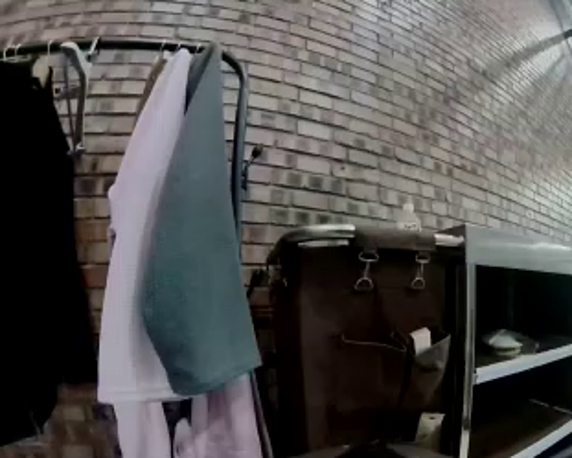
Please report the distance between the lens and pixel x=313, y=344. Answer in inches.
~16.6 inches.
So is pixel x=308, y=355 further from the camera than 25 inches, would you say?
Nope.
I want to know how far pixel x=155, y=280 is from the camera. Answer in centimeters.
~31.8 centimeters.
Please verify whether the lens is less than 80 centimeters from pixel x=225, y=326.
Yep.
